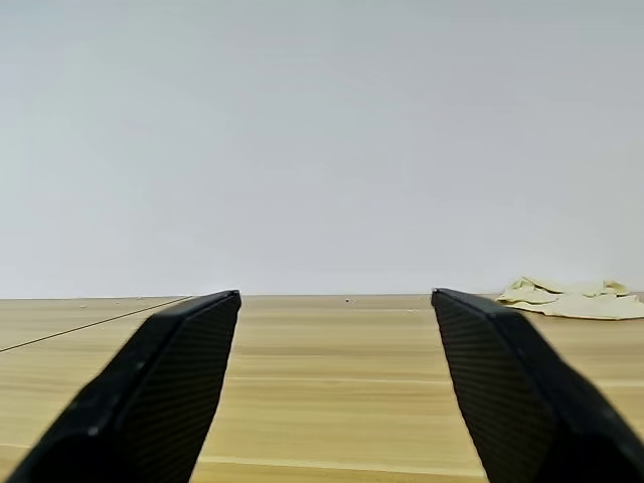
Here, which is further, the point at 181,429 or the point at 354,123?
the point at 354,123

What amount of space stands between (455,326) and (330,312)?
0.45 meters

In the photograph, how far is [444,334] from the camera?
0.309 feet

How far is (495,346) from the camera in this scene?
0.214 feet

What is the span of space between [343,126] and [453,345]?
1.733ft

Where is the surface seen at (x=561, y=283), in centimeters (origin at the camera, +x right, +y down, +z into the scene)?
(42.7, 4.2, 55.7)

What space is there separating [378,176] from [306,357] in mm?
358

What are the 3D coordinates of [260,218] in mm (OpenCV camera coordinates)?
(-132, -80, 592)

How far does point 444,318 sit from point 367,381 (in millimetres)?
223

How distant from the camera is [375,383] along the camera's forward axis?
290 millimetres

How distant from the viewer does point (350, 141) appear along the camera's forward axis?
1.802 feet

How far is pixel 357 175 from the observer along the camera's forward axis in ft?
1.84

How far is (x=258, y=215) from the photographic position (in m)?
0.59

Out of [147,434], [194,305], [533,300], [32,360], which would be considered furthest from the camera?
[533,300]

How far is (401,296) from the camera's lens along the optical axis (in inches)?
24.05

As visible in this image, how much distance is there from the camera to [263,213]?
1.930 ft

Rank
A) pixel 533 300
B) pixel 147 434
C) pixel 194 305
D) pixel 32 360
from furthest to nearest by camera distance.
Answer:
pixel 533 300, pixel 32 360, pixel 194 305, pixel 147 434

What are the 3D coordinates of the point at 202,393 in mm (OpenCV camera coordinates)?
(-31, 34, 76)

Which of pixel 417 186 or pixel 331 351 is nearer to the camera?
pixel 331 351

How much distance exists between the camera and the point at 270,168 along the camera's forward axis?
1.864 feet

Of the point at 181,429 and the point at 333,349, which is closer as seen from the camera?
the point at 181,429

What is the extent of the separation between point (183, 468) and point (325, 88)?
0.58 m

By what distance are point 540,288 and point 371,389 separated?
1.466ft
